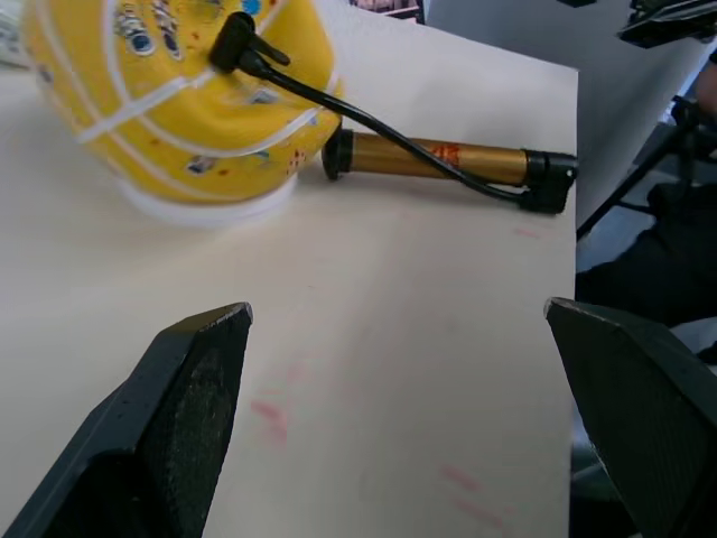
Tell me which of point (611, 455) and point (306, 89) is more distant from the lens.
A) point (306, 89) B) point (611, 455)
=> A) point (306, 89)
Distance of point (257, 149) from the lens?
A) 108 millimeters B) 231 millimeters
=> B) 231 millimeters
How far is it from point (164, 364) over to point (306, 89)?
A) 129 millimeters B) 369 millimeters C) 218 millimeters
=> C) 218 millimeters
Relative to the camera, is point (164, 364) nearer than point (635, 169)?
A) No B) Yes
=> B) Yes
